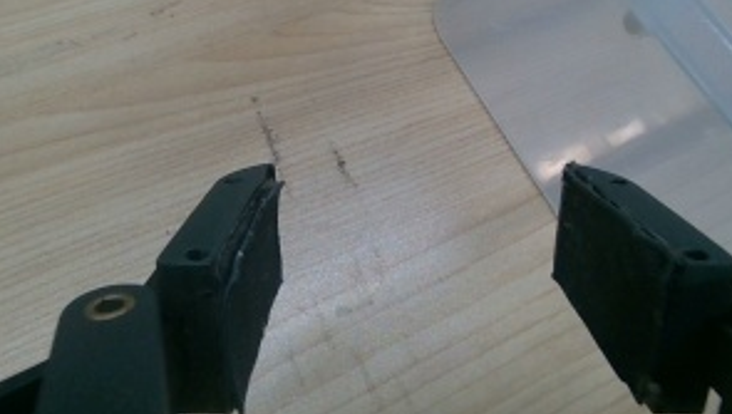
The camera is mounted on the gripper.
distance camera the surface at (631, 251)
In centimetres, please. About 7.8 cm
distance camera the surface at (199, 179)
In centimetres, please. About 19.0 cm
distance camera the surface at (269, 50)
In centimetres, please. About 20.9 cm
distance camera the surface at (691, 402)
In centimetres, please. About 7.6 cm
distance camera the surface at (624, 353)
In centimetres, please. About 8.2 cm
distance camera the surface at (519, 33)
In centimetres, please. About 17.0 cm
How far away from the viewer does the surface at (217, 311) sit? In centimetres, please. About 7.1 cm
